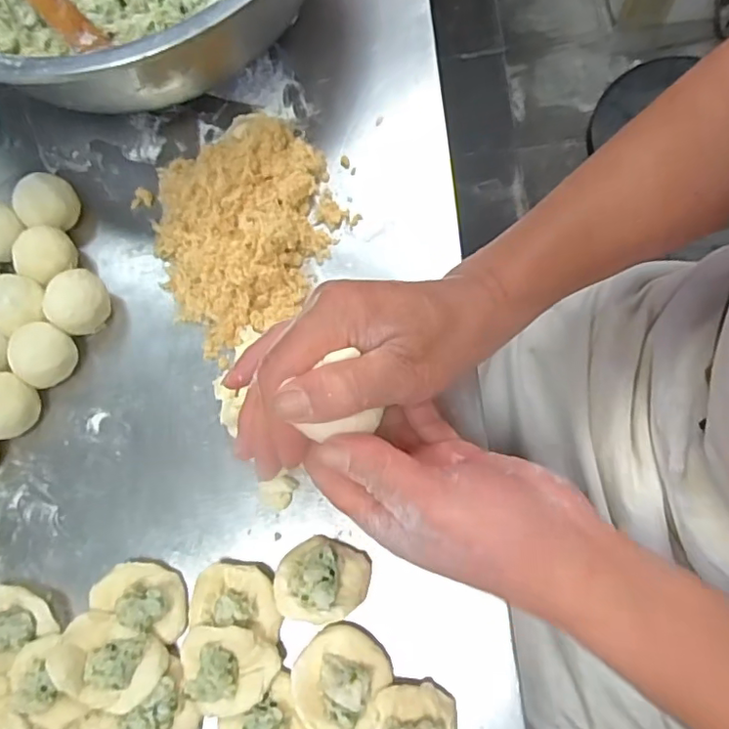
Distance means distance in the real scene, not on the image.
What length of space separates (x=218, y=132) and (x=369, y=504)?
13.79 inches

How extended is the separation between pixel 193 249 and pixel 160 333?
0.07m

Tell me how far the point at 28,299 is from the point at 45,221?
6.1 centimetres

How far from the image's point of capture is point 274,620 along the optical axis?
0.34m

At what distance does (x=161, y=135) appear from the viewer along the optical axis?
0.46 meters

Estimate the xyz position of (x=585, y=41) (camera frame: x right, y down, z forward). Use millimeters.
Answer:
(545, -795, 1420)

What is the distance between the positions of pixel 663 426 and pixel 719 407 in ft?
0.31

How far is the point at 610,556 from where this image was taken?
229mm

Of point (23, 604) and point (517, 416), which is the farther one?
point (517, 416)

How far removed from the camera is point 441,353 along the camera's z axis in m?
0.27

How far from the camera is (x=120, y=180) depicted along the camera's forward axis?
453mm

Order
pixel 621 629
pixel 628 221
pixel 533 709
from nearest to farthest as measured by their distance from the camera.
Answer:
pixel 621 629
pixel 628 221
pixel 533 709

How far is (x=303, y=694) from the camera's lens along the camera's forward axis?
32.1 centimetres

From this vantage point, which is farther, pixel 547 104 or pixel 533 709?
pixel 547 104

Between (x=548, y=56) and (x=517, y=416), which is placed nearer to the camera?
(x=517, y=416)

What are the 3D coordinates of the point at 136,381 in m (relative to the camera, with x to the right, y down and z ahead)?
(-0.168, 0.013, 0.406)

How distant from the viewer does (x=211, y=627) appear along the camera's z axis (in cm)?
32.6

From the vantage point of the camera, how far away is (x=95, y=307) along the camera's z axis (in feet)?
1.30

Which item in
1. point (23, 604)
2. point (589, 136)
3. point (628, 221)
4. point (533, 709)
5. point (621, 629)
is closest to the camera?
point (621, 629)

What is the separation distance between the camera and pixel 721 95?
1.027 ft

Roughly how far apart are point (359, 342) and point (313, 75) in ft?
1.01

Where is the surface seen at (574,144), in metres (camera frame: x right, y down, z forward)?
(0.502, -0.527, 1.370)

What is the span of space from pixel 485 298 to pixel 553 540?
12.4 cm
